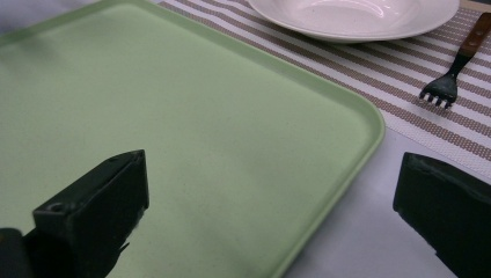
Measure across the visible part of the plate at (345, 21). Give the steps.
True size ≈ 14.9 cm
Edge pixels: (271, 21), (446, 21)
Apparent size = 446 - 271 = 175 px
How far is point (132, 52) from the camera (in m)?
0.27
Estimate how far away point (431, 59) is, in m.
0.24
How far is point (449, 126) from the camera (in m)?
0.18
